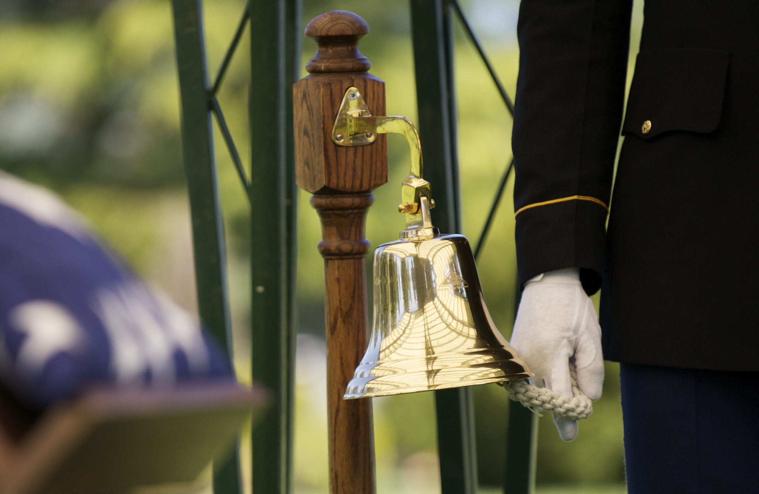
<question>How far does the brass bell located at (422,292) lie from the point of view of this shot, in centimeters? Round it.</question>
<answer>147 centimeters</answer>
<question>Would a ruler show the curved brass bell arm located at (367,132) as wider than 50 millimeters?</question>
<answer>yes</answer>
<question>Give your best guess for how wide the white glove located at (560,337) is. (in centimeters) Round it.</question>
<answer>9 centimeters</answer>
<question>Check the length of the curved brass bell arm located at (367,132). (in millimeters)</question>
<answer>168 millimeters</answer>
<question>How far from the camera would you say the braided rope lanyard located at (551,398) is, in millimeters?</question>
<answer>1430 millimeters</answer>
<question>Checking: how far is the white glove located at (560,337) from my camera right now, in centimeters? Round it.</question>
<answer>145 centimeters</answer>
